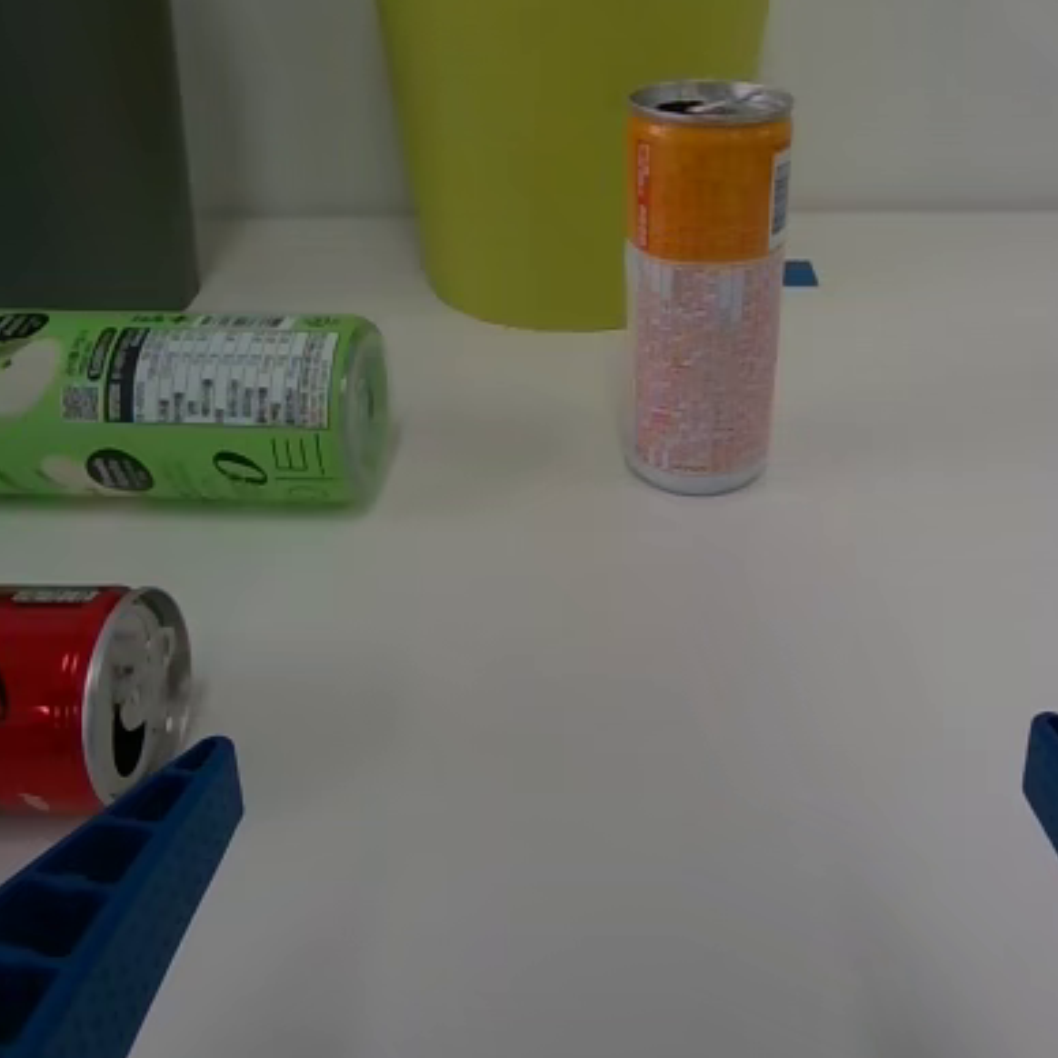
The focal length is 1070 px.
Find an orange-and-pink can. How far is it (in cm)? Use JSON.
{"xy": [707, 186], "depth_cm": 32.2}
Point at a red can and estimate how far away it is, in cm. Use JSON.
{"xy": [66, 702], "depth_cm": 23.2}
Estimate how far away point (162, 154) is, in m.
0.49
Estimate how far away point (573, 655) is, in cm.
31.0
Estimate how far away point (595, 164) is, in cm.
46.0
